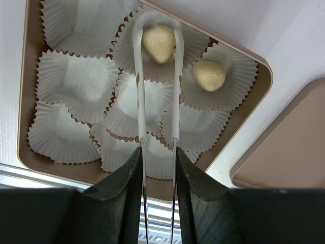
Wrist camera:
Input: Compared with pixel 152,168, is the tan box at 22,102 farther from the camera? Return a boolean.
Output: false
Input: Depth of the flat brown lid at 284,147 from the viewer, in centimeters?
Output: 27.8 cm
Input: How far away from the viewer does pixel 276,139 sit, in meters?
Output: 0.267 m
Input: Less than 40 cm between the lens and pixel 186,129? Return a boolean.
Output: true
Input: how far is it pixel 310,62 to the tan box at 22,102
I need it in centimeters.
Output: 28.2 cm
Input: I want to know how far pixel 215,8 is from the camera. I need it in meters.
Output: 0.178 m
